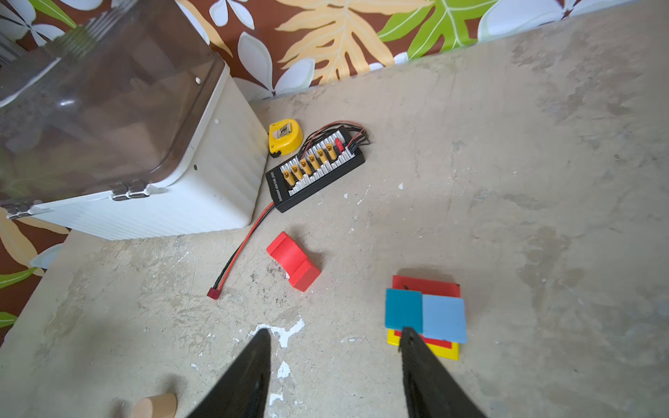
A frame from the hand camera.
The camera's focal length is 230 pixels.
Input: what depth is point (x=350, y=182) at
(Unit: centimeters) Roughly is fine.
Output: 32
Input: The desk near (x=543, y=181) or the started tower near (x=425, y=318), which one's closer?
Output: started tower
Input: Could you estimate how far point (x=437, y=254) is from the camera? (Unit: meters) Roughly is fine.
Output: 0.25
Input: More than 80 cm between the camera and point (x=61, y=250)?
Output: no
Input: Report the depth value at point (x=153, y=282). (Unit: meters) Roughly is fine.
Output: 0.36
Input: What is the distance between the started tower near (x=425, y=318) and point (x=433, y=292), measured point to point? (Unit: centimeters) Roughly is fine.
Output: 4
